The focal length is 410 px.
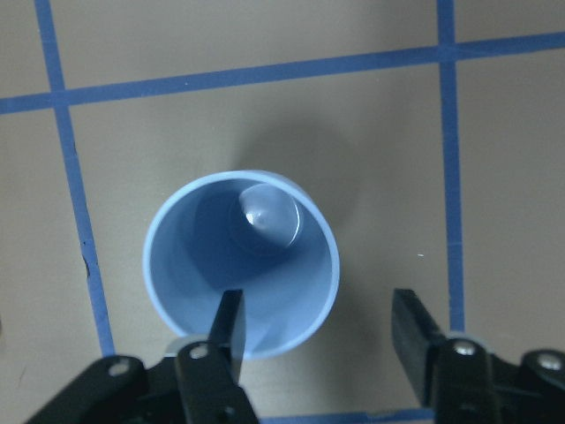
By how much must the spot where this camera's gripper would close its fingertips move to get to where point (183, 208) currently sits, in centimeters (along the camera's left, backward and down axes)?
(5.9, -2.3, -3.9)

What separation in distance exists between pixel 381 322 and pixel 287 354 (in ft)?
0.222

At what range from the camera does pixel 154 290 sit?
0.167 m

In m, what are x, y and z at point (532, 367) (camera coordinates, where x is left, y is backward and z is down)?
(-0.059, -0.100, 0.038)

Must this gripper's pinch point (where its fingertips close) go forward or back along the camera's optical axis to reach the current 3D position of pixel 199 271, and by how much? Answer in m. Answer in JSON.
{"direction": "forward", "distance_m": 0.051}

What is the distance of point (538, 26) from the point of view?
23.7 cm

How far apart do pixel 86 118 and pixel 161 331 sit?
148 millimetres

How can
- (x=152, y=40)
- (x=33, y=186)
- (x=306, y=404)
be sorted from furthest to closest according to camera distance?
(x=306, y=404), (x=33, y=186), (x=152, y=40)

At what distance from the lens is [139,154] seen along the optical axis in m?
0.261

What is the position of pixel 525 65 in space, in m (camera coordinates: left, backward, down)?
(-0.139, -0.242, -0.085)

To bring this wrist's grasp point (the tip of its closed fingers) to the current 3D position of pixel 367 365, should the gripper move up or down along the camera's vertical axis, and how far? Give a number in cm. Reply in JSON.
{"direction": "down", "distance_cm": 6.6}

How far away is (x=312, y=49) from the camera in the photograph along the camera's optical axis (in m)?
0.245

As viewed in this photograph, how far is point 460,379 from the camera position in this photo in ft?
0.302

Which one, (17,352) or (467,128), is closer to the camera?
(467,128)

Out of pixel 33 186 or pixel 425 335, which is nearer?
pixel 425 335

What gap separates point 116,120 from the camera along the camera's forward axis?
0.846ft

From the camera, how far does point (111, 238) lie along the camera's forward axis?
0.273 metres

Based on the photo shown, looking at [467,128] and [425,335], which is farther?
[467,128]

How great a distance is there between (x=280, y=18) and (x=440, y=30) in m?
0.094

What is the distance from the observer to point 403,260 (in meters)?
0.267

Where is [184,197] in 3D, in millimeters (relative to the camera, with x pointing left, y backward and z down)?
(42, -167, -5)

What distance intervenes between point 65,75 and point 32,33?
3.1 cm

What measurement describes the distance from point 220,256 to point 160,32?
13.9 centimetres

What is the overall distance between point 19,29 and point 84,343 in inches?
8.16

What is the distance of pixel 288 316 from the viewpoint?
7.43 inches

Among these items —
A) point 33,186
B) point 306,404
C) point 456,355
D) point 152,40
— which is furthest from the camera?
point 306,404

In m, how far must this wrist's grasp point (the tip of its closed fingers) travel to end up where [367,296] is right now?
0.121
